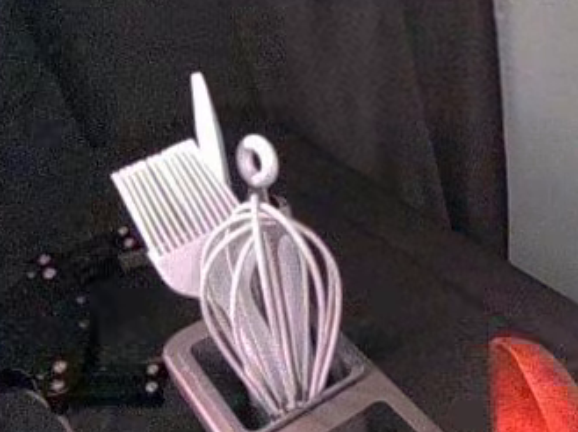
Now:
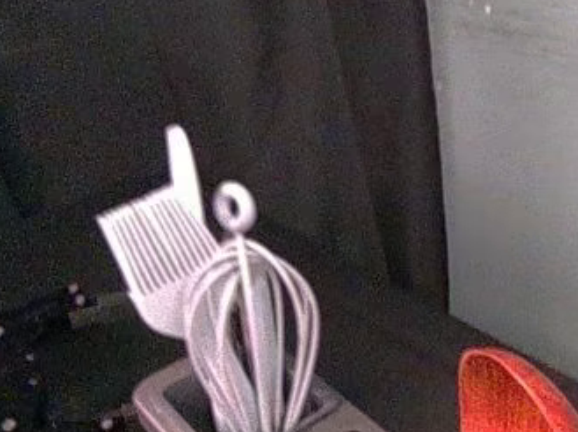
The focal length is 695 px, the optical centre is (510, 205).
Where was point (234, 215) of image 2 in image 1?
[257, 169]
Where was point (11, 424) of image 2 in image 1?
[62, 365]
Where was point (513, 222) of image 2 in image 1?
[575, 160]
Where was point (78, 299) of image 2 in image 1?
[127, 242]
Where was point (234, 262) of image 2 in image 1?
[249, 223]
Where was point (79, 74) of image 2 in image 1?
[139, 6]
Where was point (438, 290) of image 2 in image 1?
[498, 227]
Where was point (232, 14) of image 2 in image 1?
out of view
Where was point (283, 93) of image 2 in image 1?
[341, 25]
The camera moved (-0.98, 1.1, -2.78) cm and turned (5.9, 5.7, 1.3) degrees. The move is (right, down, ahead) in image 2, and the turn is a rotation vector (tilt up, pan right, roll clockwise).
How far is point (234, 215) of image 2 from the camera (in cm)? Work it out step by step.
In image 1: (257, 169)
Lens distortion: small
With the camera's turn undone = (257, 169) rotated by (-5.9, -5.7, -1.3) degrees = (175, 247)
Disparity in x = 175 - 234 = -59 px
Pixels from centre = 175 - 510 = -335 px
Depth = (focal length * move right - pixels from centre * move ahead) / disparity = (695 * (-0.98) - (-335) * (-2.78)) / (-59) = (-681.1 - 931.3) / (-59) = -1612.4 / (-59) = 27.3 cm
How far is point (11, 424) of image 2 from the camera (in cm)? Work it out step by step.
In image 1: (62, 365)
Lens distortion: too large to triangulate
Depth ≈ 33.9 cm
